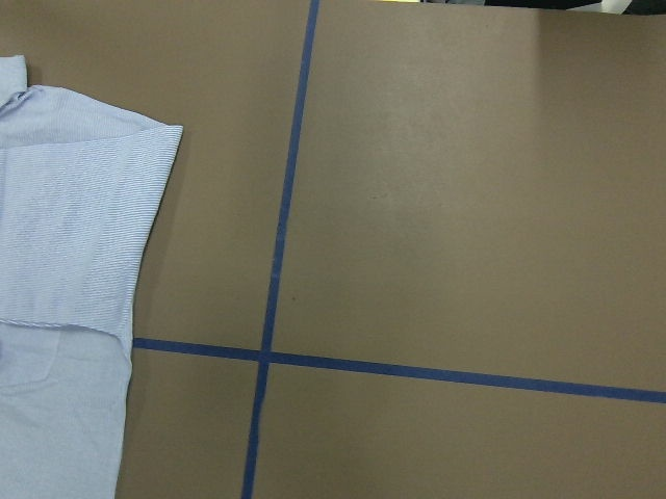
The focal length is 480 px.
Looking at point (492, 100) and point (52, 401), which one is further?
point (492, 100)

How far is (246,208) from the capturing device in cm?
49.0

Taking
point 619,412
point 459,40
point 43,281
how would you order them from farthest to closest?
point 459,40 → point 43,281 → point 619,412

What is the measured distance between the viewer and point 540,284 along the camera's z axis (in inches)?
17.97

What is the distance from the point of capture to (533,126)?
1.620ft

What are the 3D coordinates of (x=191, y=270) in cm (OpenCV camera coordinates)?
(-14.1, 2.3, 47.8)

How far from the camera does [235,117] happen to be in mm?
515

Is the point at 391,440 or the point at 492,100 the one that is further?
the point at 492,100

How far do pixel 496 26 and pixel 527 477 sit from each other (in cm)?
45.4

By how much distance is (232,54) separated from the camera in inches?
21.00

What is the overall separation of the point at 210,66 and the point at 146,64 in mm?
74

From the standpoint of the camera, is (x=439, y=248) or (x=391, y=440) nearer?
(x=391, y=440)

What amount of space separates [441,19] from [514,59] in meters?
0.091

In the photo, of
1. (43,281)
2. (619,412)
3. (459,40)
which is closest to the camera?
(619,412)

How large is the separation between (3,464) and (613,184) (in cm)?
63.9

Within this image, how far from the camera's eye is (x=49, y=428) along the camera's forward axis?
1.464ft

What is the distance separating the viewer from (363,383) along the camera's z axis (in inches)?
17.47

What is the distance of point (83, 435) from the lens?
1.454 ft

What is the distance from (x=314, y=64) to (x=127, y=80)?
20.9 cm

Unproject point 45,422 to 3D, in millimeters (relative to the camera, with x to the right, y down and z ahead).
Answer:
(-270, 163, 448)

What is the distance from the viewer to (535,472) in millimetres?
419

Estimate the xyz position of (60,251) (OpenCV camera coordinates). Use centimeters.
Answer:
(-27.8, 0.3, 48.8)

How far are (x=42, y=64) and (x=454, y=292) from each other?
51.8 centimetres
